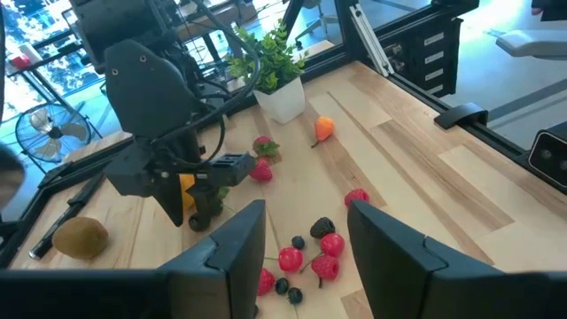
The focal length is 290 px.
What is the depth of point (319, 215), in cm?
34.0
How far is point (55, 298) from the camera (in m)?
0.035
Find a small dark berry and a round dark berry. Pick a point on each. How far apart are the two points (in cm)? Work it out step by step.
Small dark berry: at (294, 292), depth ≈ 26.9 cm
Round dark berry: at (323, 226), depth ≈ 30.4 cm
Offset across the image ≈ 6.3 cm
Depth offset = 30.4 − 26.9 = 3.5 cm
Total distance = √(offset across the image² + depth offset²) = √(6.3² + 3.5²) = 7.2 cm
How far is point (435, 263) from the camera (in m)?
0.060
